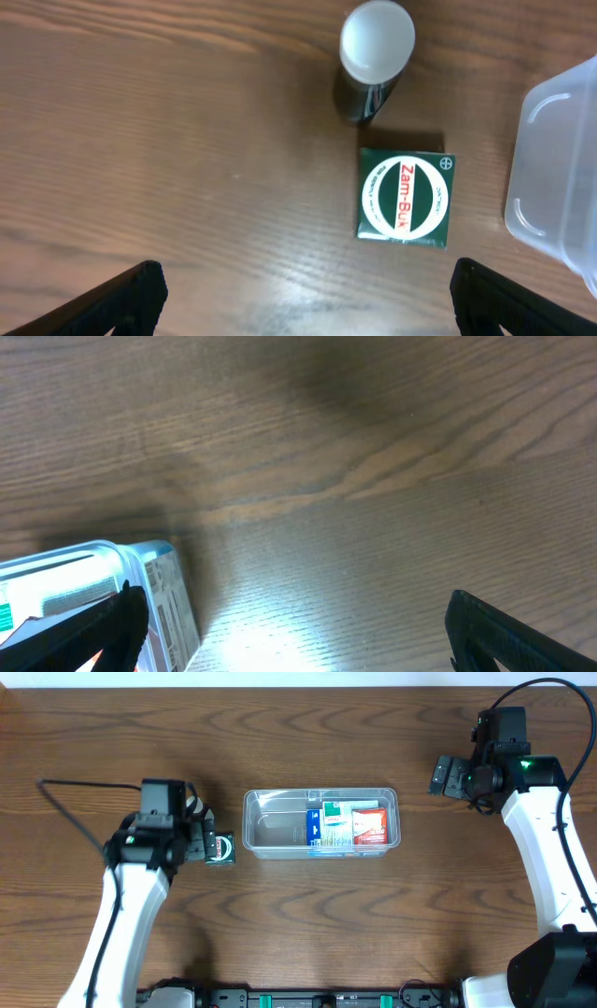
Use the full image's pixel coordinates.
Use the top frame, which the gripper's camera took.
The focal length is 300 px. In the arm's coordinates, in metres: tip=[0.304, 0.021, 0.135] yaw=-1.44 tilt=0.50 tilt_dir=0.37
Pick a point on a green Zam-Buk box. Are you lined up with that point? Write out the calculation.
Green Zam-Buk box: pixel (404, 197)
Going straight down, the gripper lands at: (323, 217)
Gap right in the picture ≈ 0.055 m
Gap up in the picture ≈ 0.017 m
Picture right, in the arm's axes = (cos(yaw), sin(yaw)) = (cos(-1.44), sin(-1.44)) = (0.130, -0.991)
Picture up, in the arm's axes = (-sin(yaw), cos(yaw)) = (0.991, 0.130)
Move = gap right · picture right + gap up · picture up = 0.055 · (0.130, -0.991) + 0.017 · (0.991, 0.130) = (0.024, -0.052) m
Target = tip + move = (0.304, 0.021) + (0.024, -0.052) = (0.328, -0.031) m
Length of the move = √(0.024² + (-0.052)²) = 0.057 m
Lined up (within 0.02 m)? 0.057 ≥ 0.02, so no
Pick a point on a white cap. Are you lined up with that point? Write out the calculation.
White cap: pixel (375, 42)
Going straight down, the gripper lands at: (323, 217)
Gap right in the picture ≈ 0.026 m
Gap up in the picture ≈ 0.085 m
Picture right, in the arm's axes = (cos(yaw), sin(yaw)) = (cos(-1.44), sin(-1.44)) = (0.130, -0.991)
Picture up, in the arm's axes = (-sin(yaw), cos(yaw)) = (0.991, 0.130)
Move = gap right · picture right + gap up · picture up = 0.026 · (0.130, -0.991) + 0.085 · (0.991, 0.130) = (0.088, -0.015) m
Target = tip + move = (0.304, 0.021) + (0.088, -0.015) = (0.392, 0.006) m
Length of the move = √(0.088² + (-0.015)²) = 0.089 m
Lined up (within 0.02 m)? 0.089 ≥ 0.02, so no
